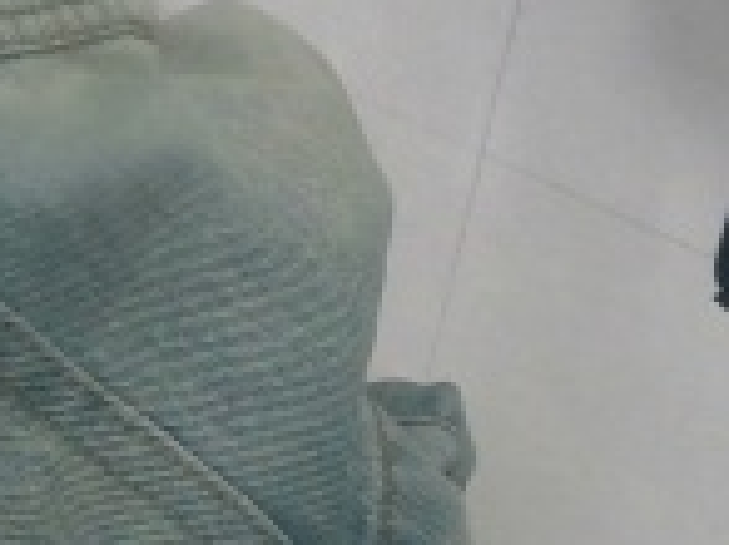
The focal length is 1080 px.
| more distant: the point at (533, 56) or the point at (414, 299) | point at (533, 56) |
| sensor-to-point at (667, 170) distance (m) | 0.31 |
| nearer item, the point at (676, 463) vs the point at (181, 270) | point at (181, 270) |
